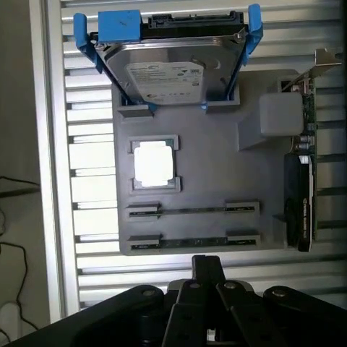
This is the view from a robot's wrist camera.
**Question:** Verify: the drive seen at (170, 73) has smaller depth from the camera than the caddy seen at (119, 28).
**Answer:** no

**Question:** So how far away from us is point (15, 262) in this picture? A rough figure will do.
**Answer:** approx. 128 cm

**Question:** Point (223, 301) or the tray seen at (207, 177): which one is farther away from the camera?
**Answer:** the tray seen at (207, 177)

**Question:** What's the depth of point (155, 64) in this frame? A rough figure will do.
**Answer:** approx. 21 cm

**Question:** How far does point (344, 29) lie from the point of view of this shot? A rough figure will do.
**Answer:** approx. 31 cm

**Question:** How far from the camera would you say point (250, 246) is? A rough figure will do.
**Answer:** approx. 31 cm

